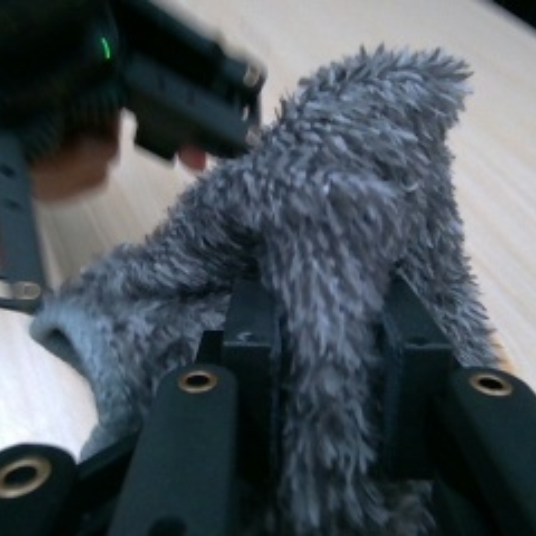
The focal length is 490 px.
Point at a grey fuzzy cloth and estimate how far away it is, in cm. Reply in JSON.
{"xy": [324, 213], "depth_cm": 8.0}
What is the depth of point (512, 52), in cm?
50.6
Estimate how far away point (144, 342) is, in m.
0.09
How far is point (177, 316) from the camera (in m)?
0.10
